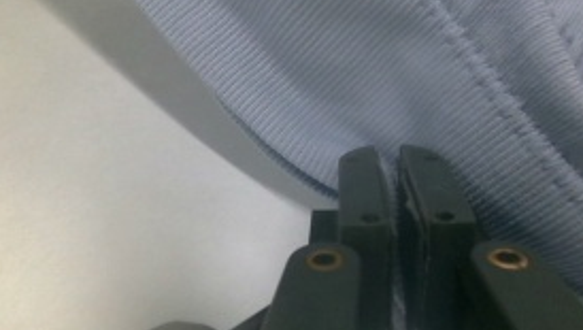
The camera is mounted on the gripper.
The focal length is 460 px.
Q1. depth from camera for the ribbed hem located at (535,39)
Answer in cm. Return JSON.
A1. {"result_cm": 8.3}

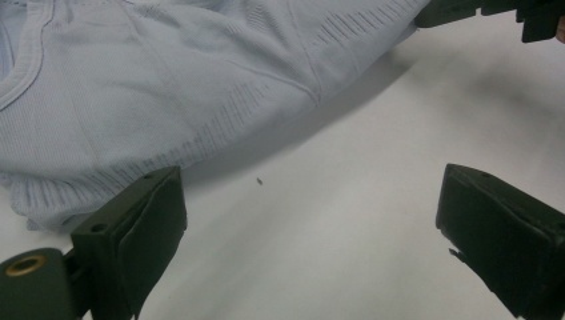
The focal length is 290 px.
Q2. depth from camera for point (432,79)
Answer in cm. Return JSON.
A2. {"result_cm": 25.3}

